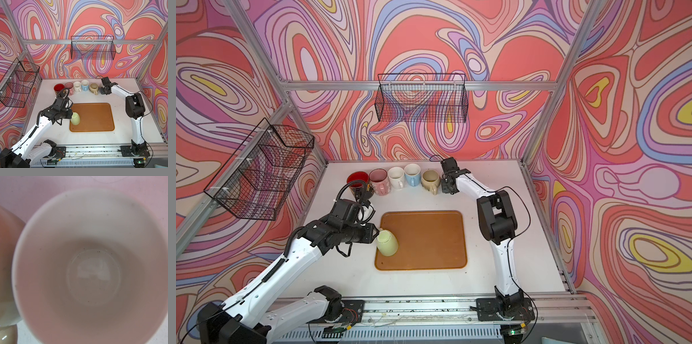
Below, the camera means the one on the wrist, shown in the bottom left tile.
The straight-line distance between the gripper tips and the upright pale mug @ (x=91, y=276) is 6.4 centimeters.
